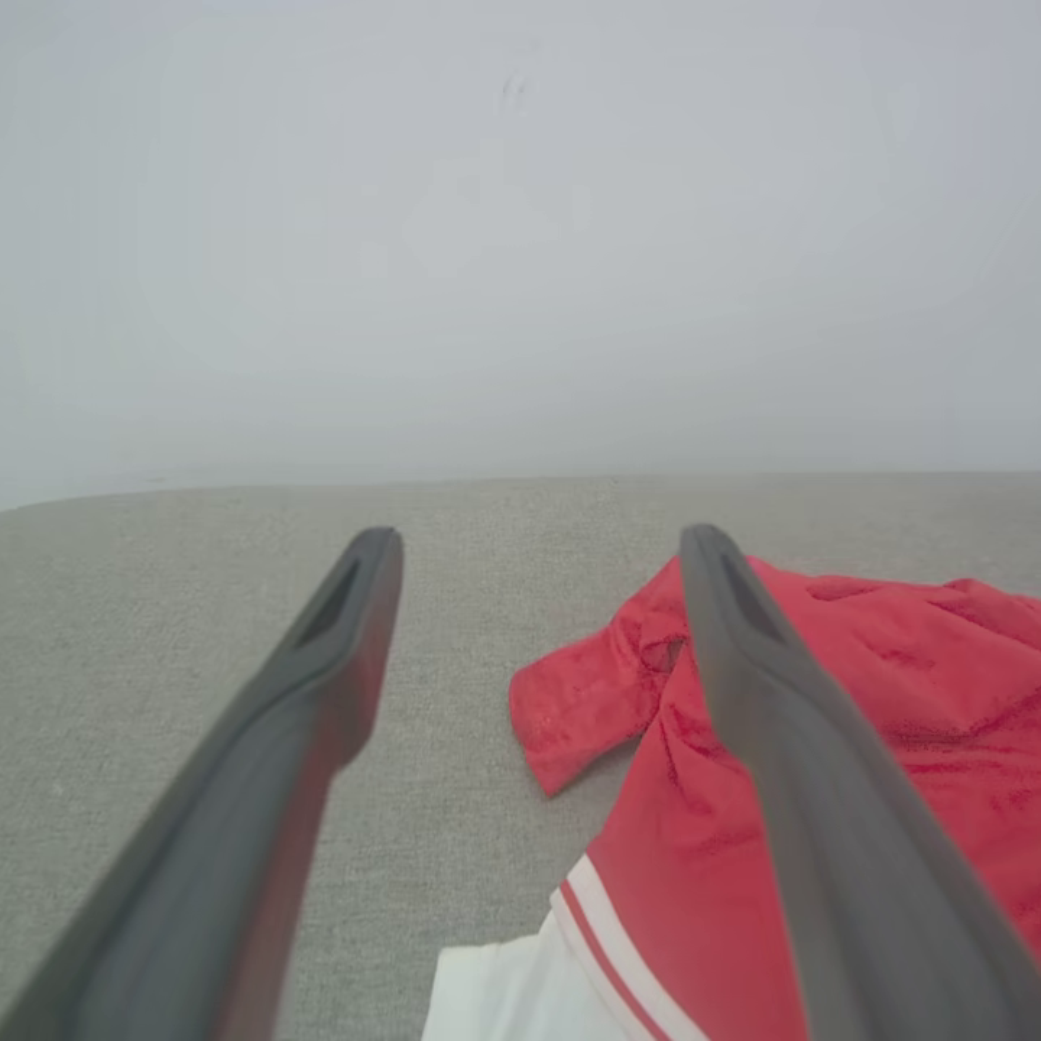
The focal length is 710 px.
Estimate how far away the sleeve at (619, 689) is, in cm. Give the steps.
Actual size ~ 4.5 cm
Edge pixels: (584, 640), (646, 727)
Size in pixels = sqrt((646 - 584)**2 + (727 - 640)**2) = 107 px
Depth = focal length * actual size / size in pixels = 710 * 4.5 / 107 = 29.9 cm
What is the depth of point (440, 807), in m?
0.270
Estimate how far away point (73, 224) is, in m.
0.573
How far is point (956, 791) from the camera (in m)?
0.265
